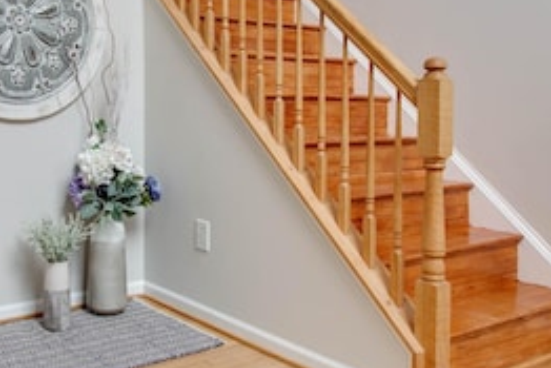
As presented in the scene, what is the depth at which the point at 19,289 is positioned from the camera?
3154 millimetres

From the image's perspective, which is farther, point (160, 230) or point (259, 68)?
point (160, 230)

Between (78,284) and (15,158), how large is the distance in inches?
29.0

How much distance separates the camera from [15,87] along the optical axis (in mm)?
2984

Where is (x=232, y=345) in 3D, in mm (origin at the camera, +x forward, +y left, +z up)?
(2996, 201, -668)

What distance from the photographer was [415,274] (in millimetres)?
2825

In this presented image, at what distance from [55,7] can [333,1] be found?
53.3 inches

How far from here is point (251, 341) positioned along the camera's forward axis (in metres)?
2.99

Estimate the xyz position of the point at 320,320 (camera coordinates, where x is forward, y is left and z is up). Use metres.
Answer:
(2.72, -0.14, -0.50)

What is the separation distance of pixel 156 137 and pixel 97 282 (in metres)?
0.77

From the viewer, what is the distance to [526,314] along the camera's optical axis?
2.98 metres

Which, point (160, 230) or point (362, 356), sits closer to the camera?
point (362, 356)

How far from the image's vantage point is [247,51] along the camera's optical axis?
10.6 ft

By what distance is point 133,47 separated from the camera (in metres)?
3.44

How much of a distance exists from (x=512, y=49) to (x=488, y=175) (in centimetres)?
59

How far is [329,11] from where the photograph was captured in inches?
101

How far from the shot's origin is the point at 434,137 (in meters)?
2.36

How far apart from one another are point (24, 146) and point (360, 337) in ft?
5.53

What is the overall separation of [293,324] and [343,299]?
0.30m

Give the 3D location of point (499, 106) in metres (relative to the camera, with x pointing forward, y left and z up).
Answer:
(3.38, -0.99, 0.37)

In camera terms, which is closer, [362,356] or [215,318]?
[362,356]
